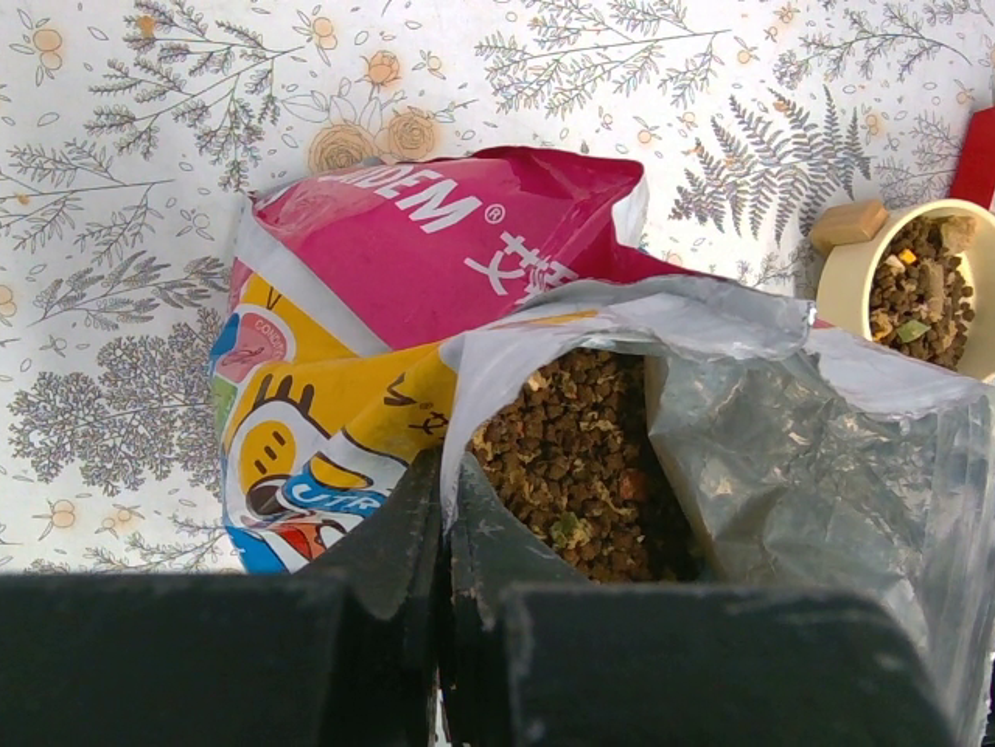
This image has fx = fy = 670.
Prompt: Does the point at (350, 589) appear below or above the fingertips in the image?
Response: In the image, the point at (350, 589) is below the fingertips.

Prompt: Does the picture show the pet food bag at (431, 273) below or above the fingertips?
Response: The pet food bag at (431, 273) appears above the fingertips in the picture.

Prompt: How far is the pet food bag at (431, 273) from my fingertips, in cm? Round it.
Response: Around 6cm, I'd say.

